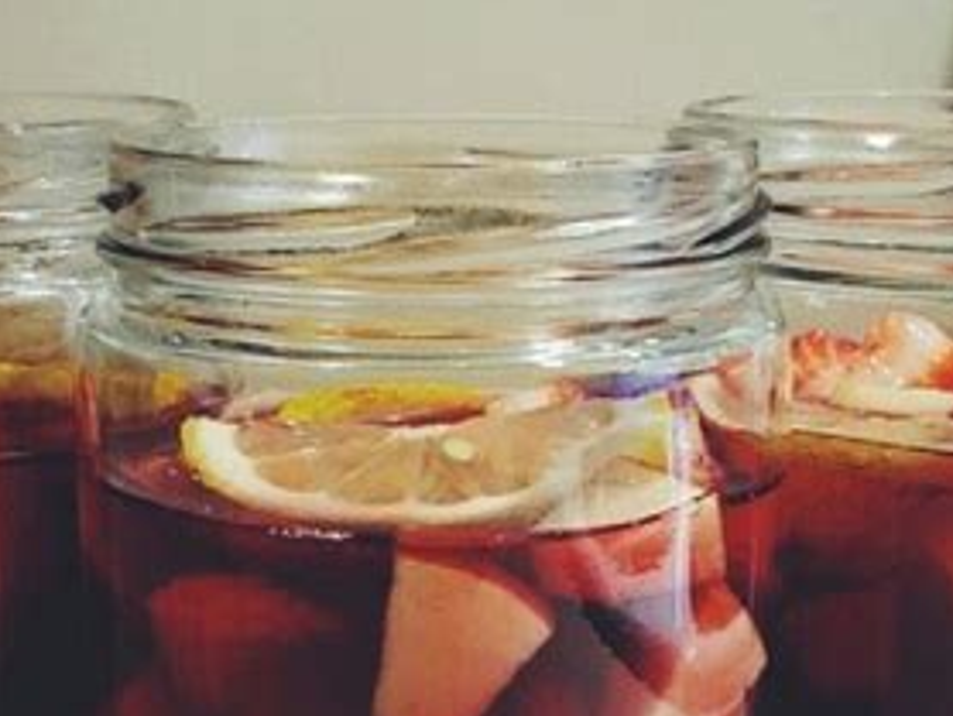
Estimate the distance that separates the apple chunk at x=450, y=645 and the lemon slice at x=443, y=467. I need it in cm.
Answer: The Euclidean distance from the apple chunk at x=450, y=645 to the lemon slice at x=443, y=467 measures 2.3 cm.
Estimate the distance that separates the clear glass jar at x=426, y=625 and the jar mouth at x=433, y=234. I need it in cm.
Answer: The Euclidean distance from the clear glass jar at x=426, y=625 to the jar mouth at x=433, y=234 measures 4.9 cm.
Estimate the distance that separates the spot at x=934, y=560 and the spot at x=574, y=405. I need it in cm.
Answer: The Euclidean distance from the spot at x=934, y=560 to the spot at x=574, y=405 measures 6.6 cm.
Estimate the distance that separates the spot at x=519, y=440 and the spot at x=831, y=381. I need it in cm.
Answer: The Euclidean distance from the spot at x=519, y=440 to the spot at x=831, y=381 measures 7.2 cm.
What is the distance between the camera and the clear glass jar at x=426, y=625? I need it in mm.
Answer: The clear glass jar at x=426, y=625 sits 392 mm from the camera.
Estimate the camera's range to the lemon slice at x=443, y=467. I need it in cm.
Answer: The lemon slice at x=443, y=467 is at a depth of 40.1 cm.
